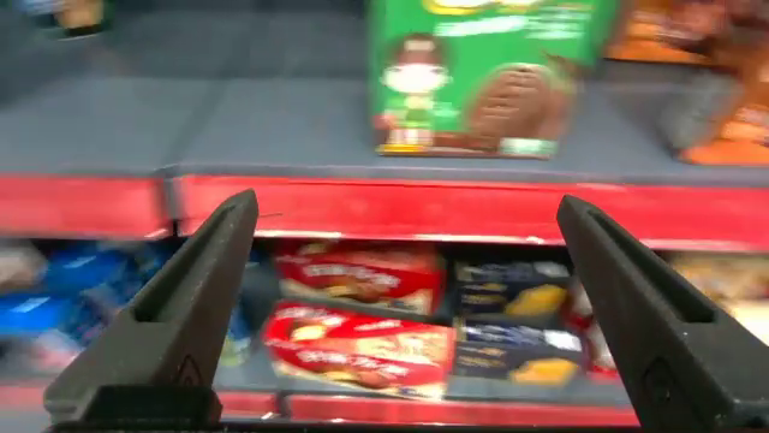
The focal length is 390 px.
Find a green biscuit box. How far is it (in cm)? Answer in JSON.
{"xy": [482, 61], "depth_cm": 20.9}
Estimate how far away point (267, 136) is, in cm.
28.3
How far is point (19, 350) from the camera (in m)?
0.575
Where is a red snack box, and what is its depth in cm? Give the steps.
Position in the image: (358, 350)
Opposite edges: (263, 335), (450, 366)
Size in the image = sqrt((450 - 263)^2 + (366 - 335)^2) = 190 px
True size ≈ 23.6 cm
Depth = focal length * true size / size in the image = 390 * 23.6 / 190 = 48.4 cm
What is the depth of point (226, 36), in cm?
40.4
